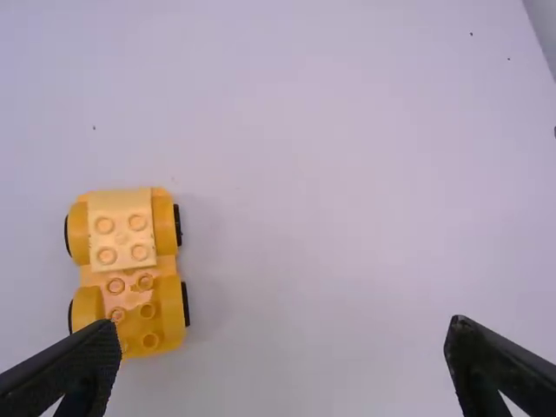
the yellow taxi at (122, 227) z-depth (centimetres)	18
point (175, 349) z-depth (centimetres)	21
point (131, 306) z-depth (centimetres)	19
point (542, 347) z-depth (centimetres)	28
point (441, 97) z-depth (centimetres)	31
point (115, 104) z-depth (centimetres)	23
